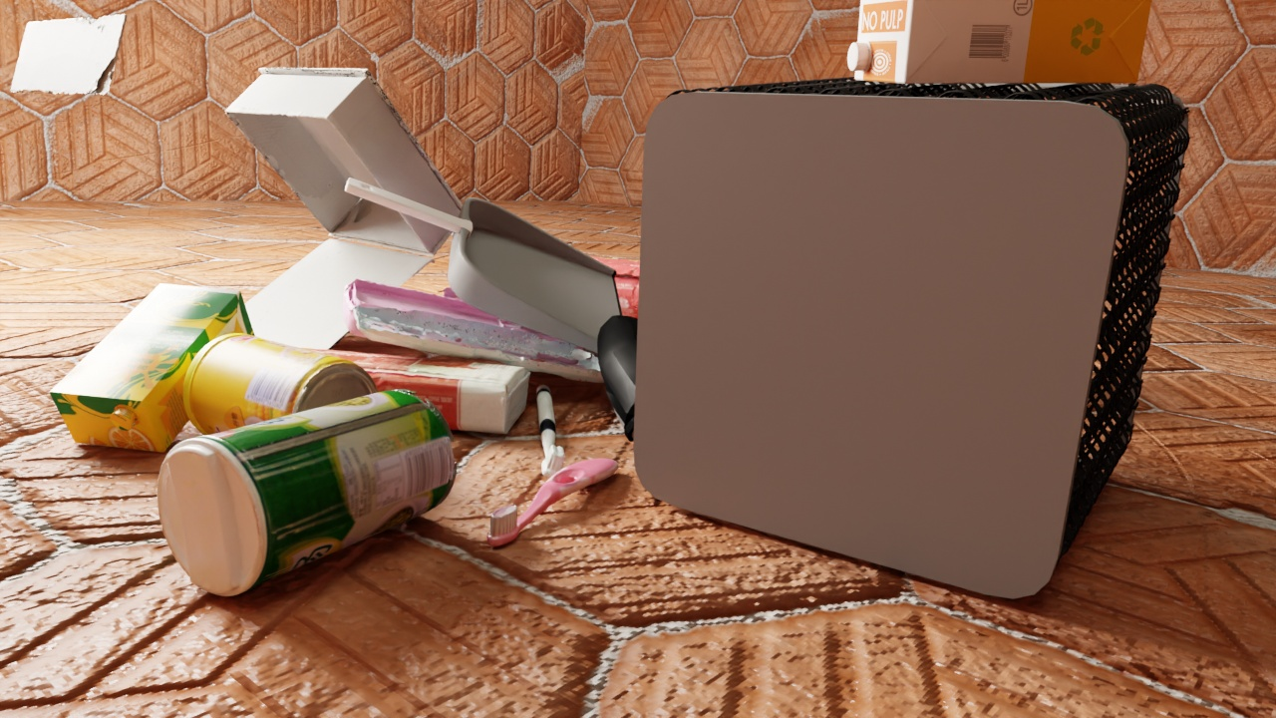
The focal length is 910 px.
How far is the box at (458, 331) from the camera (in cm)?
73.5
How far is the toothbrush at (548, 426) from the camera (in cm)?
61.8
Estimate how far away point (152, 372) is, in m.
0.552
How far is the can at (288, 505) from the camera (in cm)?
42.1
